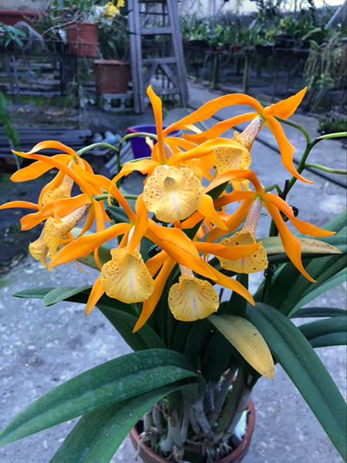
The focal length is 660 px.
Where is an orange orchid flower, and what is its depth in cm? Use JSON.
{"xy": [136, 267], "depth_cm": 41.1}
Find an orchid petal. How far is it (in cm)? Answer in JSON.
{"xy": [213, 109], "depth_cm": 43.3}
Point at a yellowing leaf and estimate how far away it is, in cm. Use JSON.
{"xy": [305, 246], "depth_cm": 46.4}
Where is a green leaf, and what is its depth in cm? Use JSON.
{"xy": [109, 310], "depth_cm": 49.7}
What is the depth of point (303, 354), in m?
0.48
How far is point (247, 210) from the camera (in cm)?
45.1
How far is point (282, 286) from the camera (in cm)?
53.6
